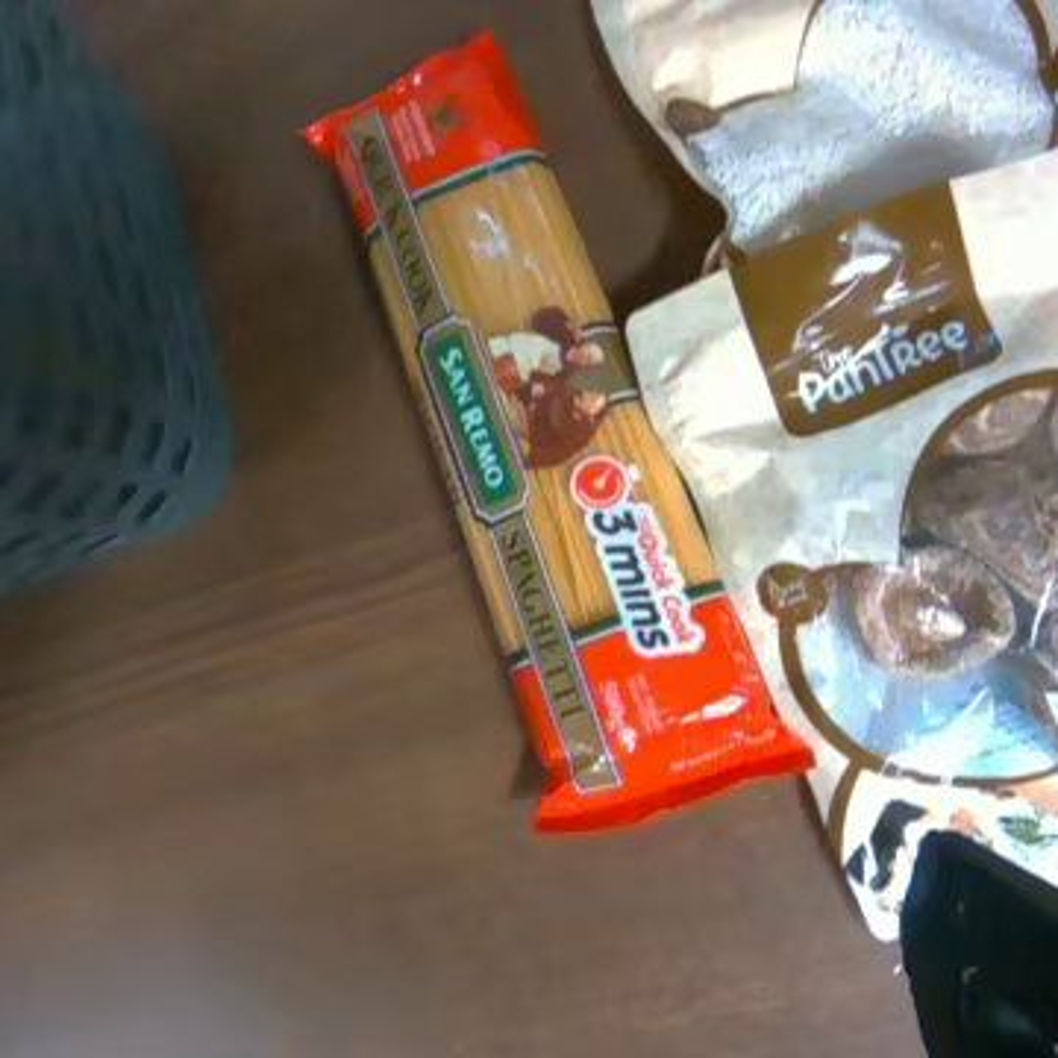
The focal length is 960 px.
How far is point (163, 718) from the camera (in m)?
0.428
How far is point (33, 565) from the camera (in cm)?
40.3
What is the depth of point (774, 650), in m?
0.337
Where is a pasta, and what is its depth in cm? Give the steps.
Position in the image: (565, 501)
Edges: (375, 96), (678, 804)
Apparent span = sqrt((678 - 375)**2 + (804 - 96)**2) = 770 px
True span ~ 29.8 cm
Depth = focal length * true span / apparent span = 960 * 29.8 / 770 = 37.2 cm
